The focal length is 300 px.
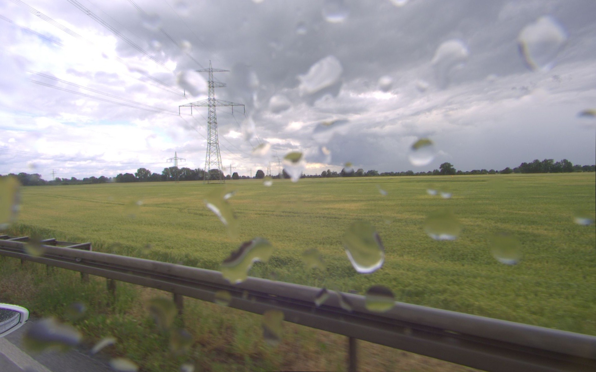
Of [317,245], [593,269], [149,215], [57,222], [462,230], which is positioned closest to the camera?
[593,269]

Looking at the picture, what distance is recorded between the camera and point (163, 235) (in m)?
13.9

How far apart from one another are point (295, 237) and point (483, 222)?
11.4 metres

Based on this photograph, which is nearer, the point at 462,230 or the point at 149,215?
the point at 462,230

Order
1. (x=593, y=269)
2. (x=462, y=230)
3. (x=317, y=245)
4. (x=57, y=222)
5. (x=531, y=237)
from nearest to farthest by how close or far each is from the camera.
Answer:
(x=593, y=269) → (x=317, y=245) → (x=531, y=237) → (x=462, y=230) → (x=57, y=222)

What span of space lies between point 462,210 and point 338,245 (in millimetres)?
15952

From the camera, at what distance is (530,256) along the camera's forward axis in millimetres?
9707

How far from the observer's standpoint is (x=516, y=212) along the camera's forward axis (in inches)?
872

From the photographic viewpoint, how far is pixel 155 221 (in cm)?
1887

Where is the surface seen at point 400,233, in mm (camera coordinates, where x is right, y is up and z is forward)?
(4579, -1785, 13593)

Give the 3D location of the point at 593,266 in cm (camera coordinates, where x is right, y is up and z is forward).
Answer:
(834, -203, 862)

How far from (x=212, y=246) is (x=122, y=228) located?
8.14 metres

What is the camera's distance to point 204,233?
1469cm

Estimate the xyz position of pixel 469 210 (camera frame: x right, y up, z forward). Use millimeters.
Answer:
(12877, -1372, 22970)

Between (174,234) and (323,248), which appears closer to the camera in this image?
(323,248)

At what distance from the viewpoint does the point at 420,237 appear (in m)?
12.9

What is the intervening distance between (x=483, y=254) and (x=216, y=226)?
41.2ft

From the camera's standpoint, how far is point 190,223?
17.9 m

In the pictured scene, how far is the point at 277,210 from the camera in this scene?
80.6ft

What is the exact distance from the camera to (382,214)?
2157cm

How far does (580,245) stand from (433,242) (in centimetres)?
493

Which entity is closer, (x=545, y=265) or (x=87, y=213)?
(x=545, y=265)

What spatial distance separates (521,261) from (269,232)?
975 cm
